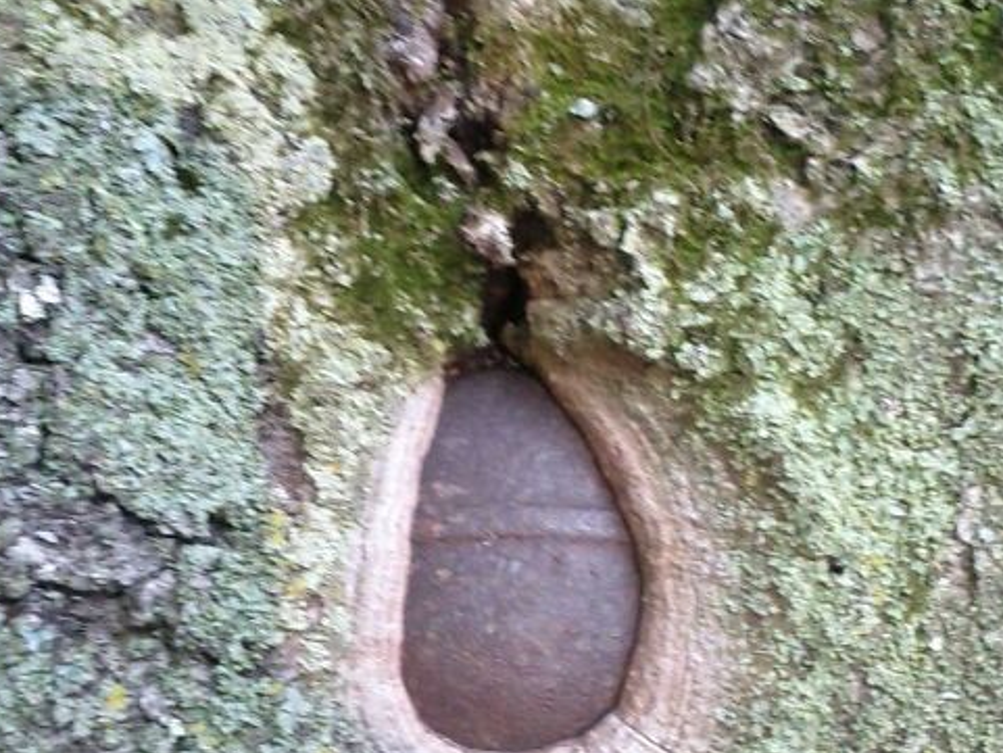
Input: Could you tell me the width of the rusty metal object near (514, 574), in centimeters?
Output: approx. 3.8 cm
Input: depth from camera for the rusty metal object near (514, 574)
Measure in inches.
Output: approx. 14.8 in
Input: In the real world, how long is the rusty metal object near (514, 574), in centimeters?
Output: approx. 6.5 cm
